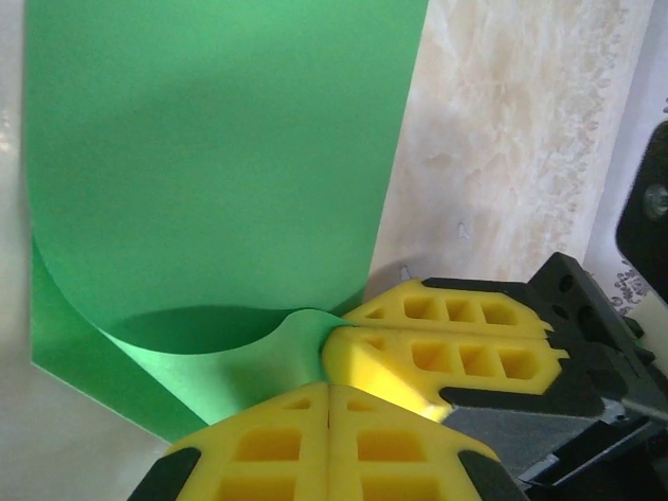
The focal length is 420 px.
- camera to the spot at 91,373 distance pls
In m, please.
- Its depth is about 0.076 meters.
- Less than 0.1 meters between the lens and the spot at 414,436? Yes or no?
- Yes.
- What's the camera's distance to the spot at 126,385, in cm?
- 8.3 centimeters or so.
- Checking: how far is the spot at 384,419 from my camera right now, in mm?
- Depth: 74 millimeters.
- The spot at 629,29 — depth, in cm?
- 42.8 centimeters from the camera.
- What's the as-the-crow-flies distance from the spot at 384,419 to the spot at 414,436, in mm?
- About 6 millimeters, straight-line.
